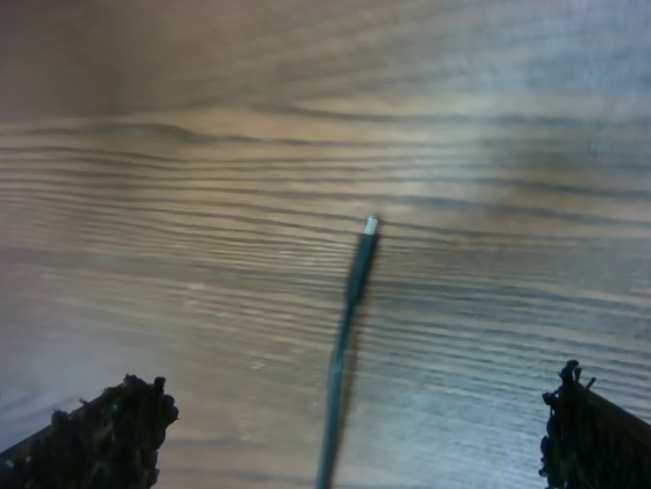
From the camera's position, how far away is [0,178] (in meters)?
0.274

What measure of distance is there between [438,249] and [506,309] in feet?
0.111

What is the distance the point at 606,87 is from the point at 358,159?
0.090 m

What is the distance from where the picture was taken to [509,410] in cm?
16.8

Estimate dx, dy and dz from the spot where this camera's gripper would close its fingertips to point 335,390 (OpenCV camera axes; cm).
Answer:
(-0.3, 3.2, 10.6)

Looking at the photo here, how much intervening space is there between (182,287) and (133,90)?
0.098 meters

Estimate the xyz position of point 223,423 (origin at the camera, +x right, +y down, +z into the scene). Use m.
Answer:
(-0.053, 0.093, 0.234)

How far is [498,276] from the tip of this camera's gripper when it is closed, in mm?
90

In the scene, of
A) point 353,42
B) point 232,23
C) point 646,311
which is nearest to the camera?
point 646,311

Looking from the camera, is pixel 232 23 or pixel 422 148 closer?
pixel 422 148

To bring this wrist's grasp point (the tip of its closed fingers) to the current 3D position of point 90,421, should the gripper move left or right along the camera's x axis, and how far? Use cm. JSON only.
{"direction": "left", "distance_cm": 4.5}

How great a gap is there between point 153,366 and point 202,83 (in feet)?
0.496

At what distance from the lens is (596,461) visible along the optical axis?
0.076 metres

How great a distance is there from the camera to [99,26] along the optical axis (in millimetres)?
220

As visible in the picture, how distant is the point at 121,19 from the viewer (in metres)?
0.214

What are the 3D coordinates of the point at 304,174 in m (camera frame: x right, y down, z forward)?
(-0.008, -0.029, 0.187)

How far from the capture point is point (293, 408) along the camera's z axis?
0.212m

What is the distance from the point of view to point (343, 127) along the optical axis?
0.577 feet

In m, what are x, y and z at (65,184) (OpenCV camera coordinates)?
(-0.141, -0.033, 0.250)

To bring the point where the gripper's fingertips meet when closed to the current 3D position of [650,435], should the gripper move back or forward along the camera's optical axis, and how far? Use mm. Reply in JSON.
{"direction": "back", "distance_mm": 30}

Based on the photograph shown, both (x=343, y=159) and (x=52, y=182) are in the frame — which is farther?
(x=52, y=182)

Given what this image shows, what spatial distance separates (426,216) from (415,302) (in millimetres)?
35

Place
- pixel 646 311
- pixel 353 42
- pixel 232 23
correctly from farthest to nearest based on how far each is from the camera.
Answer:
pixel 232 23, pixel 353 42, pixel 646 311

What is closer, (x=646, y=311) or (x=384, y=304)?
(x=646, y=311)

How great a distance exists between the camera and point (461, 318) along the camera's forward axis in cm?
17.0

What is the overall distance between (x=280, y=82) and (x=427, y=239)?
0.089 m

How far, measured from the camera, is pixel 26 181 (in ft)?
0.866
